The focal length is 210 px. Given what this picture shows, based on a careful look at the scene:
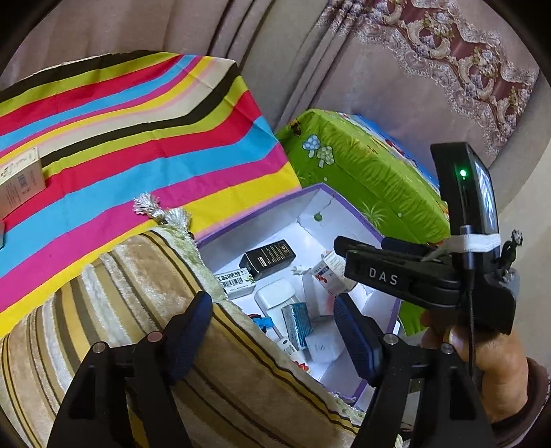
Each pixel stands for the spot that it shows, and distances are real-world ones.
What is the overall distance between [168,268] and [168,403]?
0.097m

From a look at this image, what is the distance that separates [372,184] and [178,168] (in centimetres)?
44.8

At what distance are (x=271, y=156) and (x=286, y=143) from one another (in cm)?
22.2

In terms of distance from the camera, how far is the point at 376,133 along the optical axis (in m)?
0.728

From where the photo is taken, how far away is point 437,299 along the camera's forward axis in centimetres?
9.2

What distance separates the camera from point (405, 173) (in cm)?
48.2

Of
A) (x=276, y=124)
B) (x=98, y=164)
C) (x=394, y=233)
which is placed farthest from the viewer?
(x=276, y=124)

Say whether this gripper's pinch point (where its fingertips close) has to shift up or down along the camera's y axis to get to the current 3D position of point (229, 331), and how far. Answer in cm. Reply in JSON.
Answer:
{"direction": "down", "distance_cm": 2.1}

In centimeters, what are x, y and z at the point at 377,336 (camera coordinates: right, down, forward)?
(4.4, 4.1, 7.4)

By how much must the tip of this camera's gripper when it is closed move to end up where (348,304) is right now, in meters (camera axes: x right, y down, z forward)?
(0.039, -0.001, -0.031)

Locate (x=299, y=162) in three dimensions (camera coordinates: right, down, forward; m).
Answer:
(0.079, -0.214, 0.573)

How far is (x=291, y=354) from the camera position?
0.793 ft

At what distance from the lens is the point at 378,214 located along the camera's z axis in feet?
1.692

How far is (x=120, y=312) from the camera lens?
0.290 ft

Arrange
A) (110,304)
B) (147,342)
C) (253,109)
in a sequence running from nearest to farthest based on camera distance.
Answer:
(147,342) < (110,304) < (253,109)

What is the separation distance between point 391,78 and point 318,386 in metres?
1.132

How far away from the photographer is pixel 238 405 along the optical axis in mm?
82

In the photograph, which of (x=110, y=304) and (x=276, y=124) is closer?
(x=110, y=304)

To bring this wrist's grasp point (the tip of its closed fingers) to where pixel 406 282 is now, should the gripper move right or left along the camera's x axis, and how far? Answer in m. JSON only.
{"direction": "right", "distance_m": 0.083}

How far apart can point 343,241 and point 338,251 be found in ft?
0.051

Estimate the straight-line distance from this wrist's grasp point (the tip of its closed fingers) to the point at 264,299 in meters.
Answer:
0.179

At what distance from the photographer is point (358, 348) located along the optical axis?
7.6 cm

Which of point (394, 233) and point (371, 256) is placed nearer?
point (371, 256)

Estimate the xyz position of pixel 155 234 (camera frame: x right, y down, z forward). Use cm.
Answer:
(-9.5, -0.3, 15.5)

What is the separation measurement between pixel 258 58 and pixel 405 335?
3.900 ft

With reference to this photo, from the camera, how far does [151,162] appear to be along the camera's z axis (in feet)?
0.867

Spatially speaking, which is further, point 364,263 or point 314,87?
point 314,87
